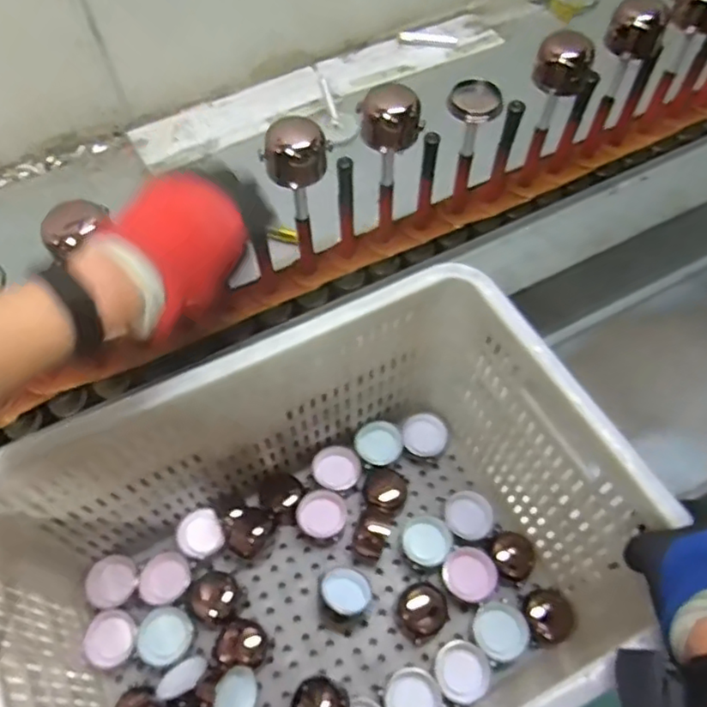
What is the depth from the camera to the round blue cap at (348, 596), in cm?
68.8
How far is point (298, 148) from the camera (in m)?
0.561
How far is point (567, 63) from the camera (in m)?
0.620
